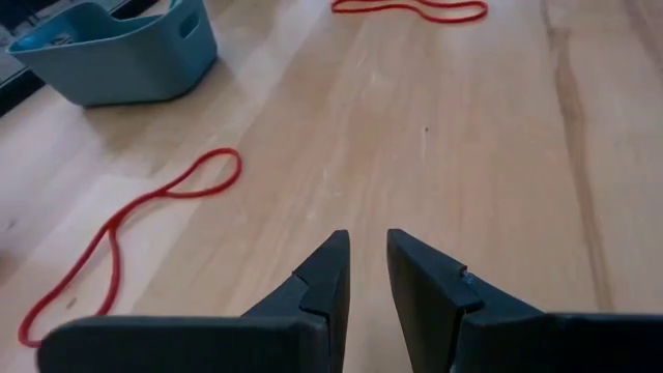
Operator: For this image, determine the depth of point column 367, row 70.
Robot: 0.244 meters
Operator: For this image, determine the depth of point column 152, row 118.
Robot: 0.266 meters
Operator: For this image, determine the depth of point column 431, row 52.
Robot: 0.242 meters
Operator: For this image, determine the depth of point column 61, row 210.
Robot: 0.214 meters
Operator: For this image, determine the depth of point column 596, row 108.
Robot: 0.174 meters
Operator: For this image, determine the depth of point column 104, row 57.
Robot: 0.246 meters
